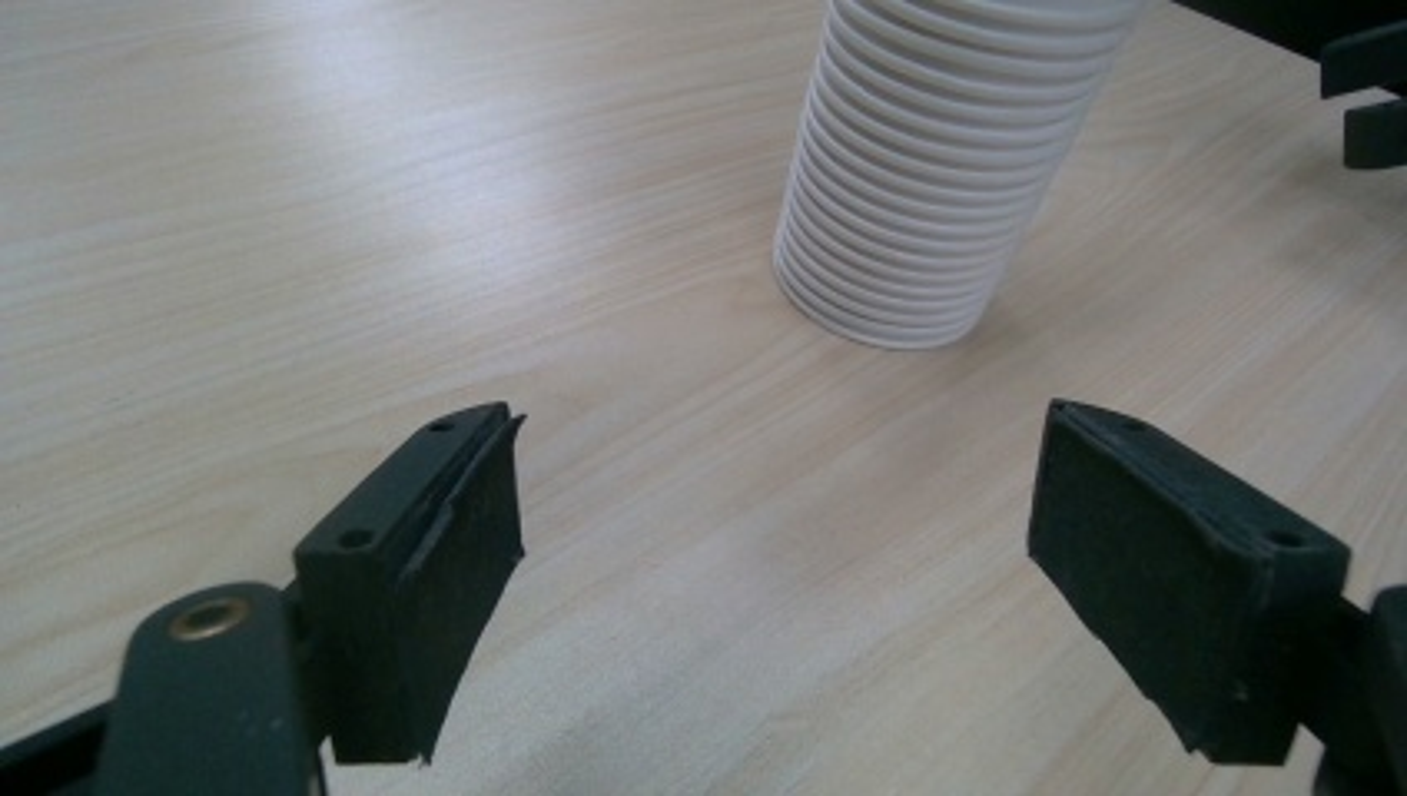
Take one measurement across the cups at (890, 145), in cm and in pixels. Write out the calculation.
Real size ≈ 6.7 cm
Edge pixels: (802, 124), (1047, 183)
Apparent size = √((1047 − 802)² + (183 − 124)²) = 252 px
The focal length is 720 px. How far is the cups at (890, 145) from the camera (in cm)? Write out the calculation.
Depth = focal length × real size ÷ apparent size = 720 × 6.7 ÷ 252 = 19.1 cm
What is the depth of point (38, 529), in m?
0.16
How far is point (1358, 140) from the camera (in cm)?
26.1
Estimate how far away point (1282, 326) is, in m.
0.26
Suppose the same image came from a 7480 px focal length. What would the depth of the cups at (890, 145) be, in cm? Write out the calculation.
Depth = focal length × real size ÷ apparent size = 7480 × 6.7 ÷ 252 = 198.9 cm
